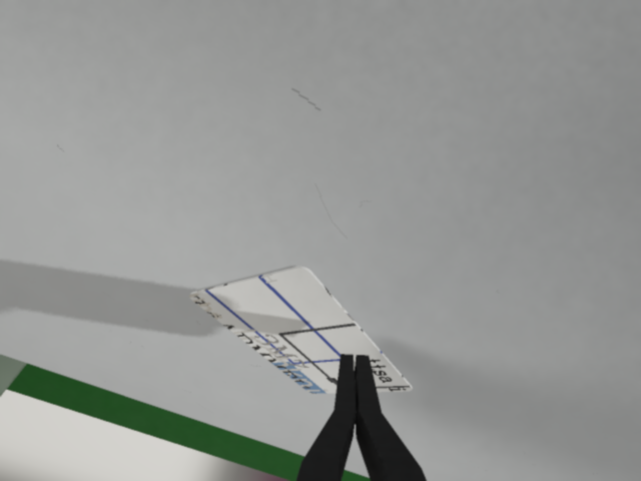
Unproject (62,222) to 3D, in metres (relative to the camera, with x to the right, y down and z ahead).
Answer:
(-0.083, -0.006, 0.115)

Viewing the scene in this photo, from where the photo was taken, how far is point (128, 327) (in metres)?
0.17

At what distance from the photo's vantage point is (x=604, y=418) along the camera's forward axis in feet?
0.45

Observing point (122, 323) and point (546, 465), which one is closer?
point (122, 323)

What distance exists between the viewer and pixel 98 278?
13.7 cm

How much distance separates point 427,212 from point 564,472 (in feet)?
0.65

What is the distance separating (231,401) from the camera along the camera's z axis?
0.715 feet

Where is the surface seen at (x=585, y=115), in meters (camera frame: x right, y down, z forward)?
(0.045, -0.021, 0.060)

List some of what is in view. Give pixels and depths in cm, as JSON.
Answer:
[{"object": "card", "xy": [296, 328], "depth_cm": 13.2}]

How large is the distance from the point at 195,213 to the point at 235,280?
2.9cm

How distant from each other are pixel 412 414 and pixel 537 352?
0.08 m

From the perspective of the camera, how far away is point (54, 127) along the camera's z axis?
0.09m

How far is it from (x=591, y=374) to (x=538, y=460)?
100 millimetres

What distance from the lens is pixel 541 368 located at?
0.394ft

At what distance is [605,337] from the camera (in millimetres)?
101

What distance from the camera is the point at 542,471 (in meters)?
0.20

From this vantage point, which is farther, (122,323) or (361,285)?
(122,323)

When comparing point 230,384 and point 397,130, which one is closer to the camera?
point 397,130
